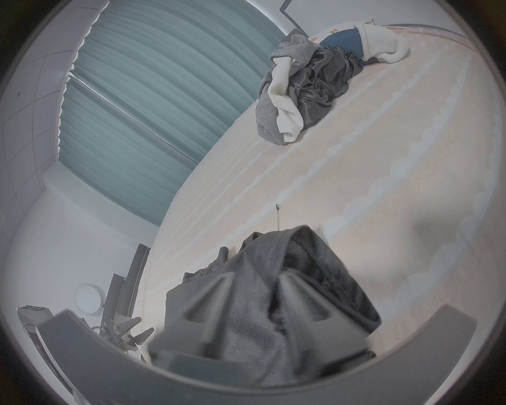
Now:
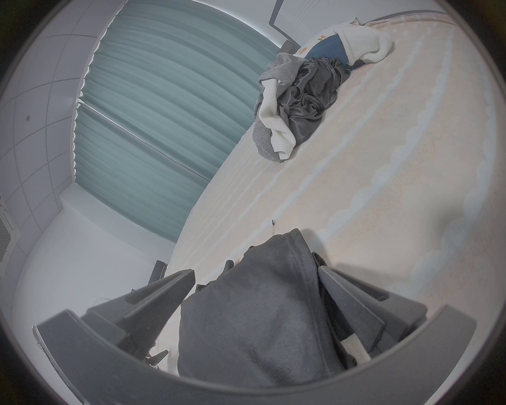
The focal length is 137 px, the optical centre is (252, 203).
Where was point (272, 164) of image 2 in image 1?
[274, 147]
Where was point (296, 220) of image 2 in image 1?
[305, 205]
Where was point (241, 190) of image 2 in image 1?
[236, 172]
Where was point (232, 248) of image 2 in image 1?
[226, 234]
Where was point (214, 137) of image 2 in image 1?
[206, 118]
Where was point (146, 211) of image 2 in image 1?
[130, 193]
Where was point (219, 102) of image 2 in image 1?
[215, 83]
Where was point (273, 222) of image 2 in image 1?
[278, 207]
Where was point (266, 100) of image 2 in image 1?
[278, 77]
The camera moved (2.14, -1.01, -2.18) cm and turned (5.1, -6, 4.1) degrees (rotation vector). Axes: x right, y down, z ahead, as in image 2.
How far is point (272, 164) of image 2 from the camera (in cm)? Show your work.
In image 1: (274, 147)
Lens distortion: small
With the camera's turn undone = (274, 147) rotated by (-5.1, 6, -4.1) degrees = (284, 158)
Shift in x = 284 − 272 = 12 px
Pixels from centre = 284 − 252 = 32 px
Depth = (focal length × move right − pixels from centre × move ahead) ÷ shift = (137 × 2.14 − 32 × (-2.18)) ÷ 12 = (293.18 − (-69.76)) ÷ 12 = 362.94 ÷ 12 = 30.2 cm
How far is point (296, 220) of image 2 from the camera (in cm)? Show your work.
In image 1: (305, 205)
Lens distortion: small
With the camera's turn undone = (305, 205) rotated by (-5.1, 6, -4.1) degrees = (323, 213)
Shift in x = 323 − 296 = 27 px
Pixels from centre = 323 − 252 = 71 px
Depth = (focal length × move right − pixels from centre × move ahead) ÷ shift = (137 × 2.14 − 71 × (-2.18)) ÷ 27 = (293.18 − (-154.78)) ÷ 27 = 447.96 ÷ 27 = 16.6 cm
